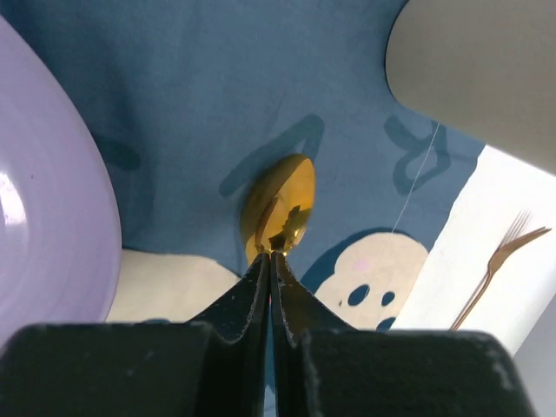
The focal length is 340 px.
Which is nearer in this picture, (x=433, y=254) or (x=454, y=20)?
(x=454, y=20)

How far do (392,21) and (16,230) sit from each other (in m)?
0.18

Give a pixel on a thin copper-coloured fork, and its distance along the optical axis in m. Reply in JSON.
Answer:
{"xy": [497, 263], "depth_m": 0.314}

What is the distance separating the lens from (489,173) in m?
0.25

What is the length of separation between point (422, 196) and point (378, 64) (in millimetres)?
97

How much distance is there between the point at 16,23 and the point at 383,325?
280 mm

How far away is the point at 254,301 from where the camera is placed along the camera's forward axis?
0.09 meters

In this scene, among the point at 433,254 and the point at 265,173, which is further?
the point at 433,254

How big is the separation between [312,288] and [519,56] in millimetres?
156

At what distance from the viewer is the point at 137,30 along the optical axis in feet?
0.39

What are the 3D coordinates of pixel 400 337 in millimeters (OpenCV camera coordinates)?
(12, 12, 34)

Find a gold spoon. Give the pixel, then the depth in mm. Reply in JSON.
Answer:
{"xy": [280, 204], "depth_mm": 157}

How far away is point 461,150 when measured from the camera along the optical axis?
220mm

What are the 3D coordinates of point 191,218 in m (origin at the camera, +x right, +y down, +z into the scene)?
(-0.040, 0.003, 0.158)

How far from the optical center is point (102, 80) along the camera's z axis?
0.391 ft

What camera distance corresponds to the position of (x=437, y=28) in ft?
0.45

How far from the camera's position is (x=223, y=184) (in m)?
0.16

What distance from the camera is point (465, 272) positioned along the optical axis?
0.976 feet

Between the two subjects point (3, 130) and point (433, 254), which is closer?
point (3, 130)
